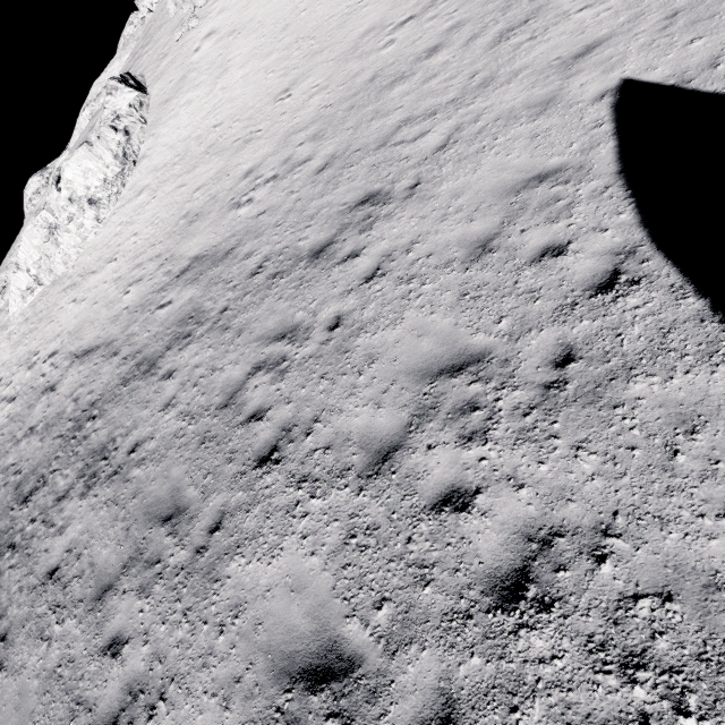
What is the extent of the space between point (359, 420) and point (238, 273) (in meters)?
6.99

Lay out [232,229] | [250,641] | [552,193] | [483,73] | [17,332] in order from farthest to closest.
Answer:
[17,332] → [232,229] → [483,73] → [552,193] → [250,641]

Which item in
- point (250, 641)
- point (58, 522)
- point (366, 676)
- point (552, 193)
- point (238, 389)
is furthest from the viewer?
point (58, 522)

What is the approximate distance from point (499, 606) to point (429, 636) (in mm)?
788

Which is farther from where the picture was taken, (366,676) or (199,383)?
(199,383)

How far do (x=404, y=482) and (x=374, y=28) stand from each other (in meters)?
17.0

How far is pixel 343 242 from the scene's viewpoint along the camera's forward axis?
28.7 feet

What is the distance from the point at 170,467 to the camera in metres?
7.53

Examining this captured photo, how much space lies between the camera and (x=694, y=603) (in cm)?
303

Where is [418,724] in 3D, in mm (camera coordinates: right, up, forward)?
(530, -3420, 3426)

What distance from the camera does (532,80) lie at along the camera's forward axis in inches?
331

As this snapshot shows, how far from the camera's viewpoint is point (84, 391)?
12070 mm

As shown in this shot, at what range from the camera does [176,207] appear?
1586 centimetres

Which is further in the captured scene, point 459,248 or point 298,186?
point 298,186

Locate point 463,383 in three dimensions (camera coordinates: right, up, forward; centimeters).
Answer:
(146, -30, 521)

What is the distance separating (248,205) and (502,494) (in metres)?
12.3

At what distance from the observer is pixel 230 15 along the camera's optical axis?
66.1ft

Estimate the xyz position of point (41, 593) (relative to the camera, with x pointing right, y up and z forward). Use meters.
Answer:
(-6.63, -4.76, 7.49)

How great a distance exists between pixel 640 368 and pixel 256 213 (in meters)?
11.5

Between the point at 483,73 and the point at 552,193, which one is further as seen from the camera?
the point at 483,73

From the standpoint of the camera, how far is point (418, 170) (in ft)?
28.9

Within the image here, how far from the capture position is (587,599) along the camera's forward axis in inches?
132

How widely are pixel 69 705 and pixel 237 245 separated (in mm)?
10830
